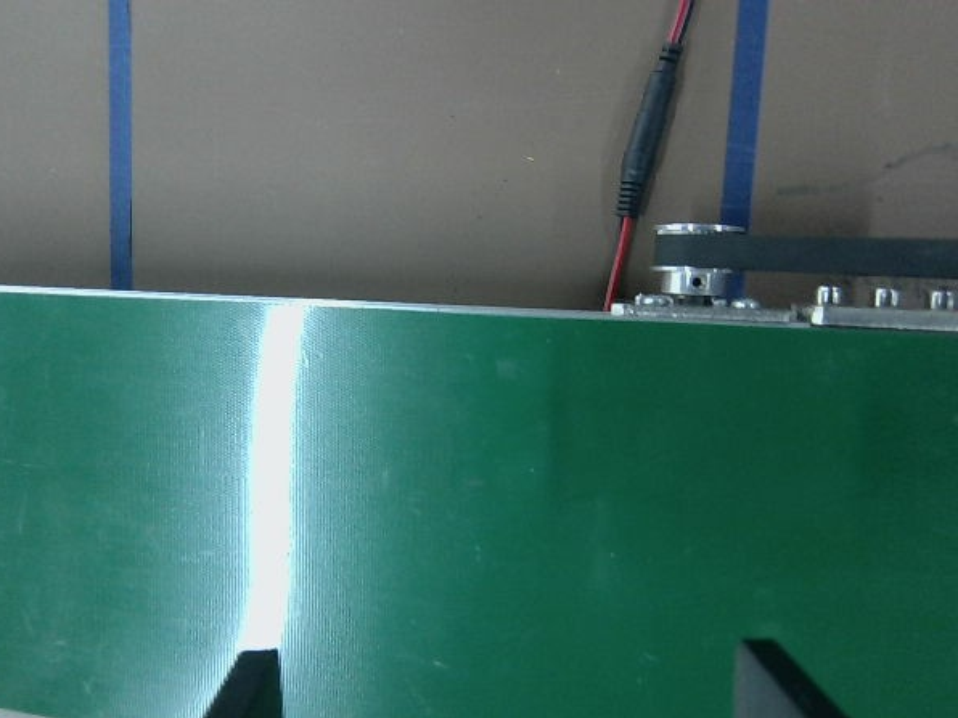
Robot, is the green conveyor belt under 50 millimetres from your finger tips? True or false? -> False
